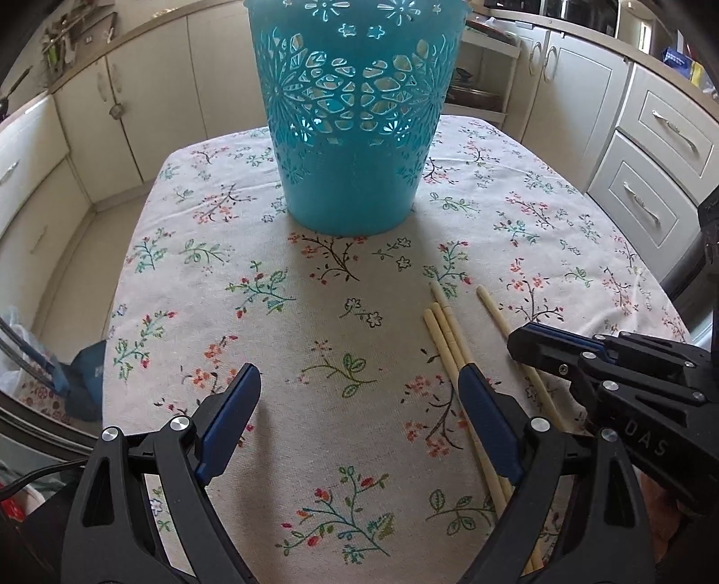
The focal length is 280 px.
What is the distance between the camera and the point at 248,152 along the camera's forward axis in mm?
261

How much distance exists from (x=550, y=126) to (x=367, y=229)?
86.8 cm

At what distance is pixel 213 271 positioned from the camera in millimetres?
163

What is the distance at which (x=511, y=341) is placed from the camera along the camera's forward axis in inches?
5.15

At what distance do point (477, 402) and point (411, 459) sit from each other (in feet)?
0.133

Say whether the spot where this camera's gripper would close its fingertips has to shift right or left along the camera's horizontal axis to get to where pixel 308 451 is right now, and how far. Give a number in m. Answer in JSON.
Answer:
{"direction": "left", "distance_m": 0.022}

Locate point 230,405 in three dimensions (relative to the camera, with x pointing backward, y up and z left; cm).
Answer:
(-8.3, -3.9, 4.4)

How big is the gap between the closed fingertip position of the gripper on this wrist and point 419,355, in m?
0.032

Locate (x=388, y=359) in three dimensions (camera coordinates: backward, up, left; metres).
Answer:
(-0.135, -0.033, -0.015)

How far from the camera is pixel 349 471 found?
0.101 metres

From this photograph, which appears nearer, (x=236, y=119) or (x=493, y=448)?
(x=493, y=448)

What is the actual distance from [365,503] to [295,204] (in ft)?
0.588

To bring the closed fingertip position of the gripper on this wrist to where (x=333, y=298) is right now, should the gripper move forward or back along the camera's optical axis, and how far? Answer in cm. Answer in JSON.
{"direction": "forward", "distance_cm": 2.6}

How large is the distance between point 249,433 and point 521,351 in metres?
0.140

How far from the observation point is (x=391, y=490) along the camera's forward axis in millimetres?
95

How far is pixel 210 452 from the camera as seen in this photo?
2.43 inches

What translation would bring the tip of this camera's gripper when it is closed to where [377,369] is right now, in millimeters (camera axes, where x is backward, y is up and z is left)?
(-1, -3, -10)

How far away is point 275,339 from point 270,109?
129 mm

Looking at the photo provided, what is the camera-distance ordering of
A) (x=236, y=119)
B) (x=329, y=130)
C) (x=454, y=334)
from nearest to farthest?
(x=329, y=130)
(x=454, y=334)
(x=236, y=119)

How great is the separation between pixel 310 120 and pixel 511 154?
12.19 inches

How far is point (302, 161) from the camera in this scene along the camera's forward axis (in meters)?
0.143

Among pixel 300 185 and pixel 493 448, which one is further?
pixel 300 185

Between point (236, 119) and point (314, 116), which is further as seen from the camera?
point (236, 119)

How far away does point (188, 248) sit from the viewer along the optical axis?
6.84 inches

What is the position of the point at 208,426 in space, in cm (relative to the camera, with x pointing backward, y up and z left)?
(-6.9, -4.2, 4.6)

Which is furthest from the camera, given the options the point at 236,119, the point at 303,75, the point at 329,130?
the point at 236,119

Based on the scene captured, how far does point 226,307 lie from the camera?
14.8cm
